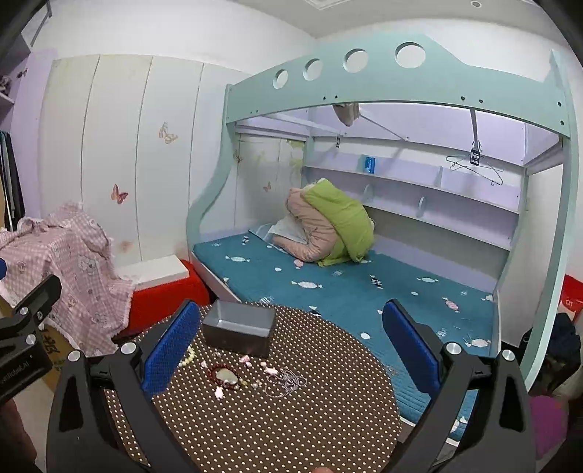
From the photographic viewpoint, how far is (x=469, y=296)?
1110 mm

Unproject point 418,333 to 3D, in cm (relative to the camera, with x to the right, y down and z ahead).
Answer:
(5.1, 3.9, 7.4)

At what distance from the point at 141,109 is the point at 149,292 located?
1.16 m

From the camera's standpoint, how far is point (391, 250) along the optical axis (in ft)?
5.53

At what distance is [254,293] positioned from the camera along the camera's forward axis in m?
1.14

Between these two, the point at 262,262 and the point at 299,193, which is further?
the point at 299,193

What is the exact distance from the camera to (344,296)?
116.4cm

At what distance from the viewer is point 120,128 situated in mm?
997

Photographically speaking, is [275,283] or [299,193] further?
[299,193]

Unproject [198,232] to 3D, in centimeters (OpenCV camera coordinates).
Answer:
(-70.0, -2.8, 161.1)

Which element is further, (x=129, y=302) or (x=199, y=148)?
(x=199, y=148)

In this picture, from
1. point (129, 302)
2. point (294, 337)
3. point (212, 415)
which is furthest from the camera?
point (129, 302)

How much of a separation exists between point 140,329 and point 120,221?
71.1cm

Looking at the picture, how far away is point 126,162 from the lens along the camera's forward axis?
1.10 meters

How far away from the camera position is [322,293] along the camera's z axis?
1183 millimetres

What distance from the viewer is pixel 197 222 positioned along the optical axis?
62.44 inches

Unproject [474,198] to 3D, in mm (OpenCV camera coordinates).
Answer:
(1139, -239, 1056)

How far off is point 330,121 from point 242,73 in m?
0.90

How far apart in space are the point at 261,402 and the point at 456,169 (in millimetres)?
1671

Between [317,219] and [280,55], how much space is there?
61.03 inches

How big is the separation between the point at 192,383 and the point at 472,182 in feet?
5.68

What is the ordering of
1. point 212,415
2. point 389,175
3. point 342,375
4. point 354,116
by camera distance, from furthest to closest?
1. point 389,175
2. point 354,116
3. point 342,375
4. point 212,415

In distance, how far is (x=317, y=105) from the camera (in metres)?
0.87
